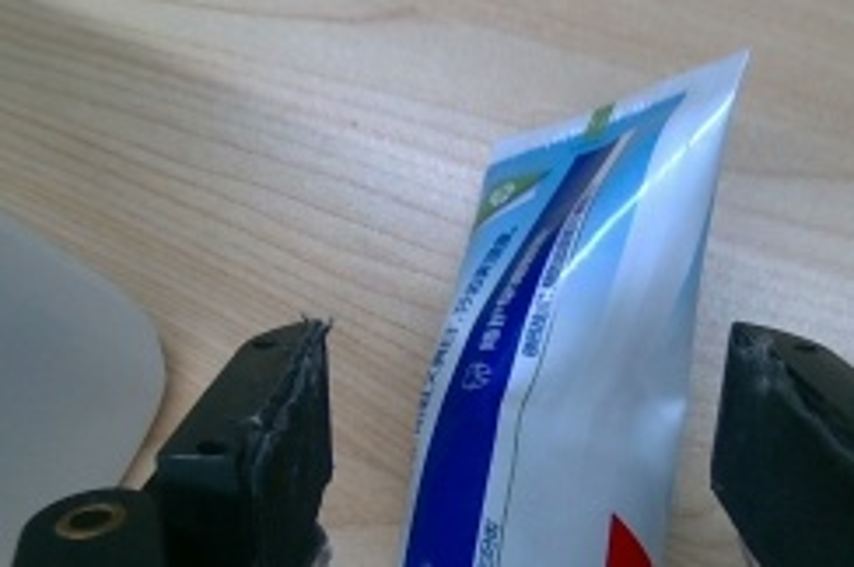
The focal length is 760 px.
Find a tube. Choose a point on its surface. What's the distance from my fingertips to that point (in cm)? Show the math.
Where the fingertips would meet: pixel (520, 397), depth ≈ 11.2 cm
Tube: pixel (544, 460), depth ≈ 11.3 cm
Ahead = object depth - fingertip depth = 11.3 - 11.2 = 0.1 cm
Right of the fingertips ≈ 0.4 cm
Down from the fingertips ≈ 0.9 cm
Distance = √(ahead² + right² + down²) = √(0.1² + 0.4² + 0.9²) = 1.0 cm
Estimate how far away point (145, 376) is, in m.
0.143
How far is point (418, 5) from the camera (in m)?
0.169
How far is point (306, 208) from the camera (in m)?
0.162
